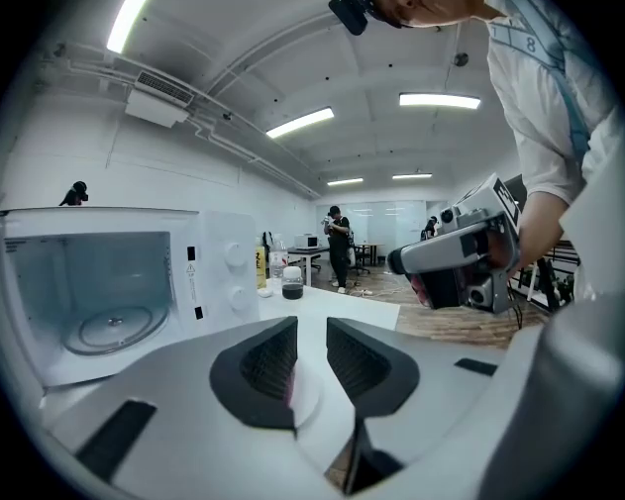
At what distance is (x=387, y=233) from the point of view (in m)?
5.146

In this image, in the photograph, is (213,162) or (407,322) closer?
(407,322)

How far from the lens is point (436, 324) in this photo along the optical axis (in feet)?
4.354

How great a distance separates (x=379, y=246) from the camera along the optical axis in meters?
5.248

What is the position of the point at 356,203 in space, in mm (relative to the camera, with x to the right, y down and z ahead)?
(1690, -1814, 5537)

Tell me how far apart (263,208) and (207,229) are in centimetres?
403.9

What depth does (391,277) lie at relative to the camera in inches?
131.86

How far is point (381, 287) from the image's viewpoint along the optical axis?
276.5 cm

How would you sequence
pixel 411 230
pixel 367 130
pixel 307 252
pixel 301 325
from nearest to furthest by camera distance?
pixel 301 325
pixel 307 252
pixel 367 130
pixel 411 230

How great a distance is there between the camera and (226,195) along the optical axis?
2.874 metres

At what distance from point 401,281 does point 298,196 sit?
443.6cm

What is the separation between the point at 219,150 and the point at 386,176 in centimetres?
540.7

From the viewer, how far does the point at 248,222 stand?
256 mm

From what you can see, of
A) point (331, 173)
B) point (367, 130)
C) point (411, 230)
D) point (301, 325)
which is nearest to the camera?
point (301, 325)

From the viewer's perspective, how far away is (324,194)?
5.982 metres

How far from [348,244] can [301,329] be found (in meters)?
2.498

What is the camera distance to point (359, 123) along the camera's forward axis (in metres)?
2.827

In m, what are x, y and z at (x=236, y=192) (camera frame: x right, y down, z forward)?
(-1.747, -1.312, 3.094)

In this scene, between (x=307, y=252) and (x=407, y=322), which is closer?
(x=407, y=322)

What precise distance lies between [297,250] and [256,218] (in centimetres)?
192.1

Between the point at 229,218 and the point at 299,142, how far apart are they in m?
4.568

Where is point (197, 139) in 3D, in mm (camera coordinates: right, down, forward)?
(-2225, -2133, 2067)

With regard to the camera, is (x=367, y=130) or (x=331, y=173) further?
(x=331, y=173)
